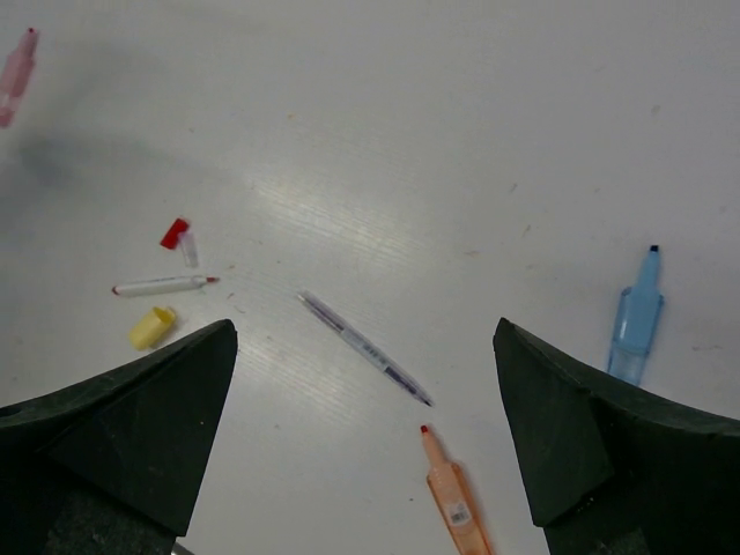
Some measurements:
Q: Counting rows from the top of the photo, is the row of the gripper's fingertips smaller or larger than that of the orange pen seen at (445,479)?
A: smaller
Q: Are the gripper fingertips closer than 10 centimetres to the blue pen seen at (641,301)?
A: no
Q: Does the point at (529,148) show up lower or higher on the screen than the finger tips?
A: higher
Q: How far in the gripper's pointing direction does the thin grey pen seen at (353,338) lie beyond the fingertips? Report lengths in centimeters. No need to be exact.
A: 12
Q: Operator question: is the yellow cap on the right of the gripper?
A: no
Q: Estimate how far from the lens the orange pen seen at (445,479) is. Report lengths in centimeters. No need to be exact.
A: 35
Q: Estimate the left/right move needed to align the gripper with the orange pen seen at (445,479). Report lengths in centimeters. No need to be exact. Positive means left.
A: -6
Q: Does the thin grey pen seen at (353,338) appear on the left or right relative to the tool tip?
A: left
